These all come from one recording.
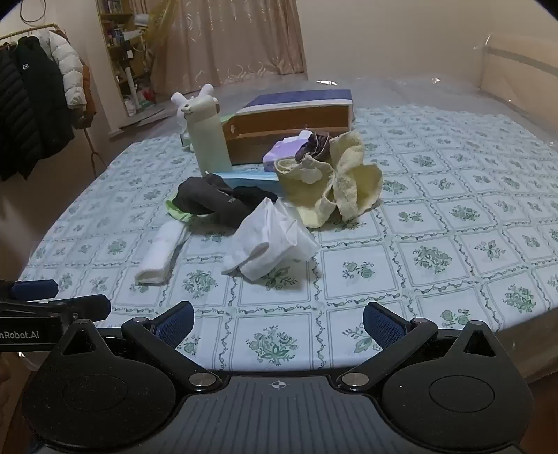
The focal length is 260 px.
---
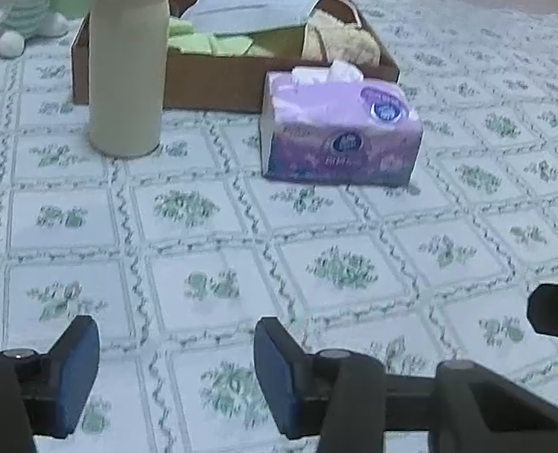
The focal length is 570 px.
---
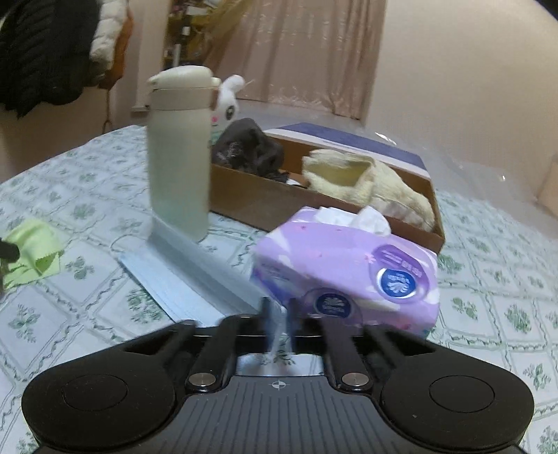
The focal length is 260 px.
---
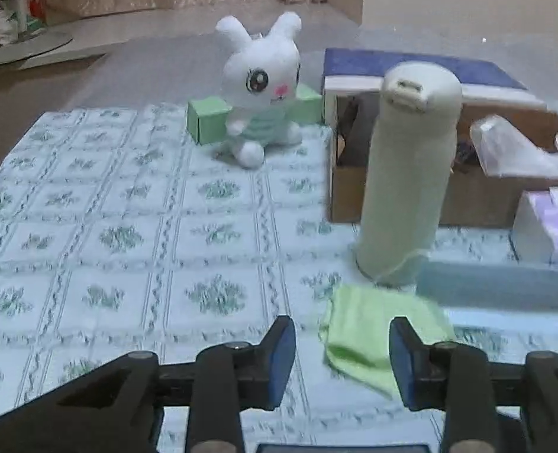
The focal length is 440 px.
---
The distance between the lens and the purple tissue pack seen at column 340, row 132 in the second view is 48.0 cm.
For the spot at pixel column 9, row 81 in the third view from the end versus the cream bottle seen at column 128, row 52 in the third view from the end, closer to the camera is the cream bottle seen at column 128, row 52 in the third view from the end.
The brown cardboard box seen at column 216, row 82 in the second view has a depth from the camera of 55.0 cm.
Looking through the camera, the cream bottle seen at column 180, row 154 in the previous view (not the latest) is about 21.7 cm away.
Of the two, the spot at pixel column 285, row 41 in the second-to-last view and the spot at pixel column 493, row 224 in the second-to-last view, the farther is the spot at pixel column 285, row 41 in the second-to-last view.
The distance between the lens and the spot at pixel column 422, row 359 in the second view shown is 37.6 cm.
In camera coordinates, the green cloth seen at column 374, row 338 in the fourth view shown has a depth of 31.0 cm.
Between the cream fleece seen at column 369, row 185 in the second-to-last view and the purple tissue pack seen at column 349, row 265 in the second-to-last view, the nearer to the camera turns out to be the purple tissue pack.
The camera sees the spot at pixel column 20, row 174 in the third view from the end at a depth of 44.6 cm.
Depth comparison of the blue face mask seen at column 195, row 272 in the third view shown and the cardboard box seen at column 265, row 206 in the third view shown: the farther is the cardboard box.
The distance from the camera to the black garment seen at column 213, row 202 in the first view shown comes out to 36.5 cm.
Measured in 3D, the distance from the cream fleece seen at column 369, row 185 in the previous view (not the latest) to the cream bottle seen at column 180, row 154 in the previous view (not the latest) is 18.2 cm.
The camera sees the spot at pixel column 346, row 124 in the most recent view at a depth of 48.2 cm.
